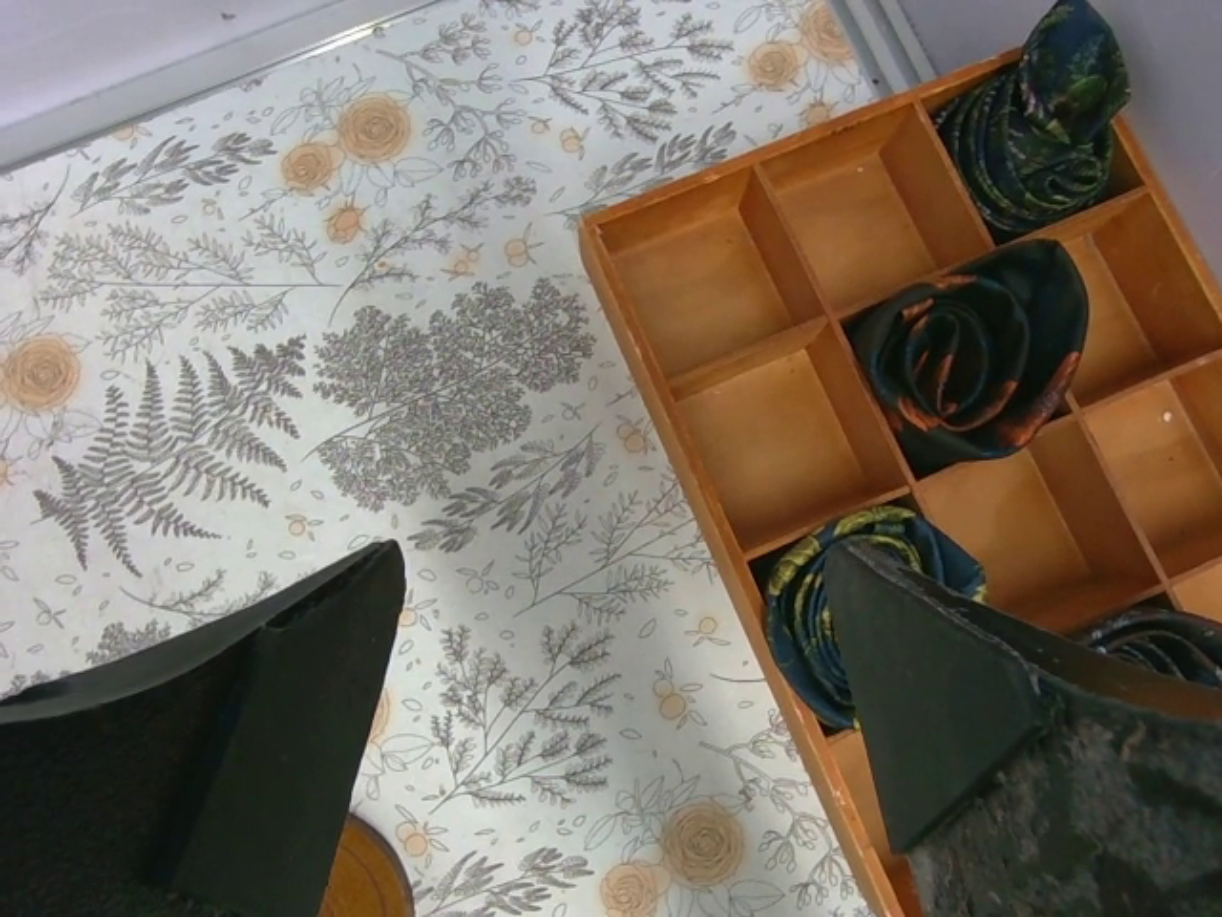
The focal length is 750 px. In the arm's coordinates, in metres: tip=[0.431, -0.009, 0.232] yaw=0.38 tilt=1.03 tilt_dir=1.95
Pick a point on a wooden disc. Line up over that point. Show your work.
Wooden disc: pixel (367, 887)
Where the gripper would land: (621, 577)
Error right in the image ~ -0.117 m
Error up in the image ~ -0.141 m
Image right, in the arm's axes = (cos(yaw), sin(yaw)) = (cos(0.38), sin(0.38)) = (0.929, 0.371)
Image up, in the arm's axes = (-sin(yaw), cos(yaw)) = (-0.371, 0.929)
Move = error right * image right + error up * image up = -0.117 * (0.929, 0.371) + (-0.141) * (-0.371, 0.929) = (-0.056, -0.174) m
Target = tip + move = (0.431, -0.009) + (-0.056, -0.174) = (0.375, -0.183) m
Distance to move = sqrt((-0.056)**2 + (-0.174)**2) = 0.183 m
Lined up before moving (within 0.02 m)? 0.183 >= 0.02, so no
